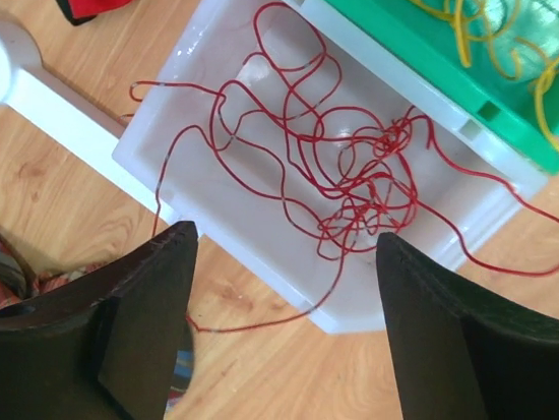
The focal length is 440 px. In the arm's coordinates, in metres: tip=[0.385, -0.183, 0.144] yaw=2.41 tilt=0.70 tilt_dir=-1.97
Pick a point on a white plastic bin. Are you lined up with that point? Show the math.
White plastic bin: pixel (196, 106)
Spot straight below the gripper: (342, 167)
Offset right in the image ≈ -0.067 m
Offset up in the image ≈ 0.038 m
Image right, in the arm's axes = (cos(yaw), sin(yaw)) = (cos(2.41), sin(2.41)) = (-0.744, 0.668)
Image up, in the arm's axes = (-sin(yaw), cos(yaw)) = (-0.668, -0.744)
Move = offset right × image right + offset up × image up = -0.067 × (-0.744, 0.668) + 0.038 × (-0.668, -0.744) = (0.024, -0.073) m
Goal = tip + move = (0.385, -0.183) + (0.024, -0.073) = (0.409, -0.256) m
Length of the move = √(0.024² + (-0.073)²) = 0.077 m
Lined up (within 0.02 m)? 0.077 ≥ 0.02, so no
